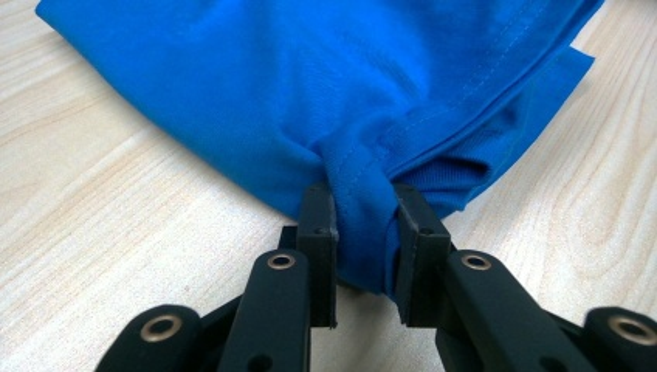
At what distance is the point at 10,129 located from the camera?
136 mm

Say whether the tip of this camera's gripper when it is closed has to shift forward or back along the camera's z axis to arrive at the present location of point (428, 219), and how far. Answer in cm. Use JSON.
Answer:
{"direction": "back", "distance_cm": 3.8}

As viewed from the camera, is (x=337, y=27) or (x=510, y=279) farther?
(x=337, y=27)

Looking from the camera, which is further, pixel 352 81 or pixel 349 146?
pixel 352 81

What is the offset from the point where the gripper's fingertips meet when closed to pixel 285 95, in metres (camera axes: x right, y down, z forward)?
(-0.025, -0.041, 0.009)

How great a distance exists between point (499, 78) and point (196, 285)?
12.4cm

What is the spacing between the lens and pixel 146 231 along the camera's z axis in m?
0.11

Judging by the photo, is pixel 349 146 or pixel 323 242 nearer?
pixel 323 242

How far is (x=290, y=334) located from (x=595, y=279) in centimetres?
10.6

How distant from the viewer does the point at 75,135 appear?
5.30 inches

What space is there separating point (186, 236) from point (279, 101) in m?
0.06

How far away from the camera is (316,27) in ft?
0.50

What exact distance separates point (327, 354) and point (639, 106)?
16.8 cm

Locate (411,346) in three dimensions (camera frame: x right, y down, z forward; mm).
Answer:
(24, 46, 95)

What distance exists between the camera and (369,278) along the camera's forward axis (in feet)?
0.28

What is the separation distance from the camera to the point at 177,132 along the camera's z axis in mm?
120

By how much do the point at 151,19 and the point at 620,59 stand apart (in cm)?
22.7

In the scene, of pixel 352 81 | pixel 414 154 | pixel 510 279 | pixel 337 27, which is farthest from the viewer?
pixel 337 27

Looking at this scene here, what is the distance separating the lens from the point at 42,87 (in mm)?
149

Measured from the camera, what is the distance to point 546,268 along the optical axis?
0.11 meters

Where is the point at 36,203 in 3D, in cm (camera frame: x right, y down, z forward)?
(-10.3, 0.6, 11.8)

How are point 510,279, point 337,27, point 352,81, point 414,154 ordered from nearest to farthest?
point 510,279
point 414,154
point 352,81
point 337,27

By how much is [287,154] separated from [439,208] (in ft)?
0.16

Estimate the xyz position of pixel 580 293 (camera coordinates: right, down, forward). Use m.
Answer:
(0.078, 0.033, 0.103)

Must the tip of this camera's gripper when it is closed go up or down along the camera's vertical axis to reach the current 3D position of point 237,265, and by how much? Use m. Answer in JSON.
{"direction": "down", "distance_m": 0.018}

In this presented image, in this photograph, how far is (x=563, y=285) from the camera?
0.10m

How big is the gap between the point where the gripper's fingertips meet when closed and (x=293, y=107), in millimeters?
42
